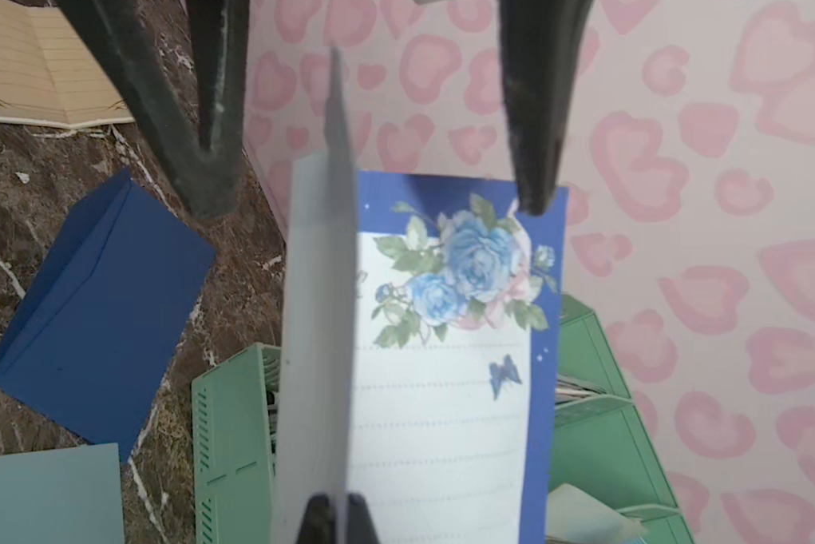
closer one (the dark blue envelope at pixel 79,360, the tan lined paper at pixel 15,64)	dark blue envelope
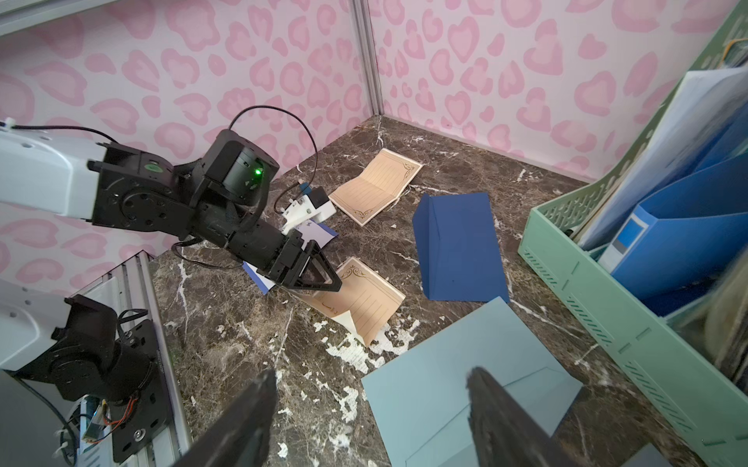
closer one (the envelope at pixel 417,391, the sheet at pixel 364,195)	envelope
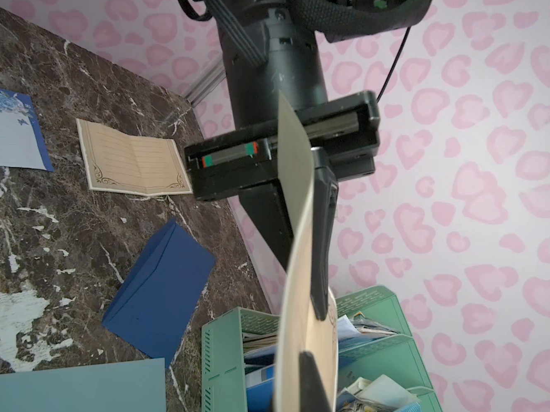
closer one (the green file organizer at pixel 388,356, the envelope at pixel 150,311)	envelope
